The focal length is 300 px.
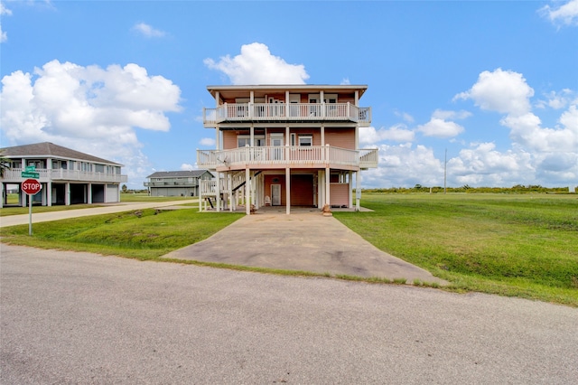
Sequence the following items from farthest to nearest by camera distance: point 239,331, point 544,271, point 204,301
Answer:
point 544,271 > point 204,301 > point 239,331

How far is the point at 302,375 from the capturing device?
2861mm

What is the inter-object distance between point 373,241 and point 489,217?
11205 millimetres

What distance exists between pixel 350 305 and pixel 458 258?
202 inches

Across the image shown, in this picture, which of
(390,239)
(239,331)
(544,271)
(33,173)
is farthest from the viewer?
(33,173)

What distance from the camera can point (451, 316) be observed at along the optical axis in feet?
13.9

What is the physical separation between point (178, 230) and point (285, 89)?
528 inches

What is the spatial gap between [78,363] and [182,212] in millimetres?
17901

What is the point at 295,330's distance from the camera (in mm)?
3777

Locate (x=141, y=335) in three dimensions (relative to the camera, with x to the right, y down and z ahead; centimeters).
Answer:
(-183, 178, 368)

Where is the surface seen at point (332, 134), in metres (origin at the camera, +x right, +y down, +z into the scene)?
(3.40, -4.53, 23.05)

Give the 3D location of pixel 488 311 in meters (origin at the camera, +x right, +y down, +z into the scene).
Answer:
(2.98, 1.78, 4.44)

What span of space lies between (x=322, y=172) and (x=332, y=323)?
55.8 ft

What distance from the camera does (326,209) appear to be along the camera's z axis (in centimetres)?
1686

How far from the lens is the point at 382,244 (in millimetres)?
9469

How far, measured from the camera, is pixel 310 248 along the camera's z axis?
9070mm

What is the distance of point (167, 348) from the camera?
11.0 feet

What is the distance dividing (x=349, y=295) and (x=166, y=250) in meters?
6.11

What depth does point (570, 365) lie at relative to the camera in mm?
3027

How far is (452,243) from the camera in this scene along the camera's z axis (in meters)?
9.72

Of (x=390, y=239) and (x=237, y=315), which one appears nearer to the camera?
(x=237, y=315)

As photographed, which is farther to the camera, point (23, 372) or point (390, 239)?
point (390, 239)

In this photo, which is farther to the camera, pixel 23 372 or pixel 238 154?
pixel 238 154
